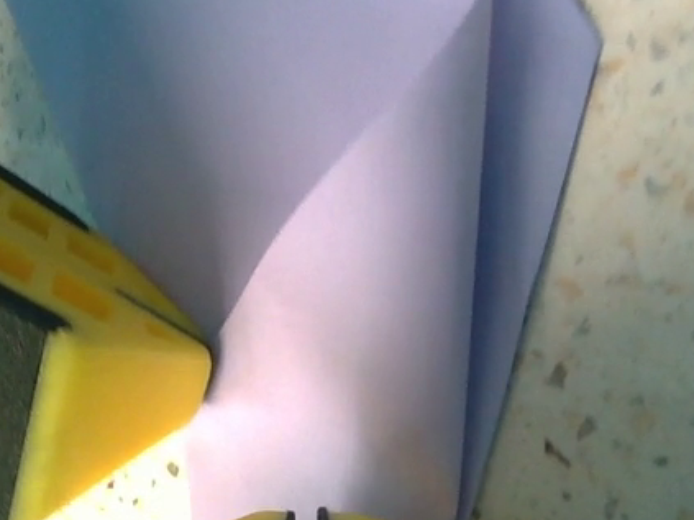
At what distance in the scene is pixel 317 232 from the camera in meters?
0.10

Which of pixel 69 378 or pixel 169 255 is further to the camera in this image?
pixel 169 255

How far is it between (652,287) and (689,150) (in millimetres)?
16

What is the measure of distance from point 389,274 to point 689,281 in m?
0.04

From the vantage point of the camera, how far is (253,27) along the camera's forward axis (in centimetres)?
11.4

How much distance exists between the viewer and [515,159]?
0.288ft

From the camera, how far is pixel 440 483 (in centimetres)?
9.2

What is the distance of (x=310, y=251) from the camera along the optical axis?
0.10m

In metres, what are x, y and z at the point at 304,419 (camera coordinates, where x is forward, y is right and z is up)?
(0.106, -0.007, -0.027)

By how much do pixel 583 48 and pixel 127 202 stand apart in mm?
92

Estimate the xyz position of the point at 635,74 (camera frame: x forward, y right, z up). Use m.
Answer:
(0.080, 0.034, 0.022)

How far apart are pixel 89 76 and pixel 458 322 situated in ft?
0.33

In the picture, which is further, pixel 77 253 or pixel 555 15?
pixel 77 253

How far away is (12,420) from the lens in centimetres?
8.3

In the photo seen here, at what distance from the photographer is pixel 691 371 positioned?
3.00 inches

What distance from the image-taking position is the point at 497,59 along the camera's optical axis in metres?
0.09
